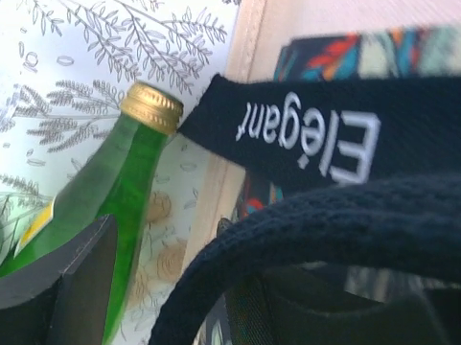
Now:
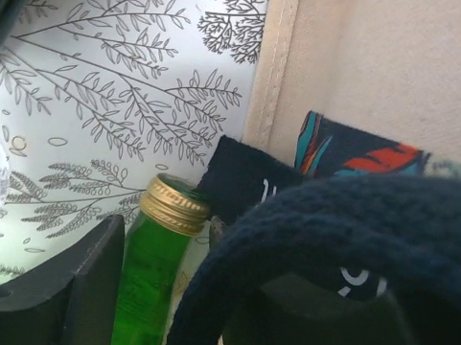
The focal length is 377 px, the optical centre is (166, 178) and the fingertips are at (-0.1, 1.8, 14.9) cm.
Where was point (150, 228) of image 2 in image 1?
[129, 126]
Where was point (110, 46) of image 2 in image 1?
out of view
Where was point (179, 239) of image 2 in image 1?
[156, 135]
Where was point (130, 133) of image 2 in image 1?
[129, 59]
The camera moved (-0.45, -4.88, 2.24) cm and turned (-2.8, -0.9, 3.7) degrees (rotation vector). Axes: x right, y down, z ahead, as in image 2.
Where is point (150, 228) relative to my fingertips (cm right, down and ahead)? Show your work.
Same point in image 1: (129, 126)
Lens distortion: small
With the camera's turn undone = (129, 126) rotated by (2.8, 0.9, -3.7) degrees = (131, 110)
Disparity in y = 110 - 228 = -118 px
Pixels from centre = 110 - 178 = -68 px
Depth = (focal length × move down - pixels from centre × move ahead) / disparity = (377 × (-4.88) - (-68) × 2.24) / (-118) = (-1839.76 - (-152.32)) / (-118) = -1687.44 / (-118) = 14.3 cm
Right of the camera = (x - centre x) × depth / focal length = (150 - 166) × 14.3 / 377 = -0.6 cm
Down from the camera = (y - centre y) × depth / focal length = (228 - 178) × 14.3 / 377 = 1.9 cm
From the fingertips = (right, down, depth) - fingertips = (-0.6, 1.9, 14.3) - (-0.1, 1.8, 14.9) = (-0.5, 0.1, -0.6) cm
Would closing now pinch that exact spot? yes
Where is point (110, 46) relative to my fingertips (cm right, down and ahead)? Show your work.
Same point in image 1: out of view, so can't triangulate
Depth by eye ≈ 15.2 cm
Right of the camera = (x - centre x) × depth / focal length = (110 - 166) × 15.2 / 377 = -2.3 cm
Down from the camera = (y - centre y) × depth / focal length = (46 - 178) × 15.2 / 377 = -5.3 cm
From the fingertips = (right, down, depth) - fingertips = (-2.3, -5.3, 15.2) - (-0.1, 1.8, 14.9) = (-2.2, -7.1, 0.3) cm
Would closing now pinch that exact spot? no
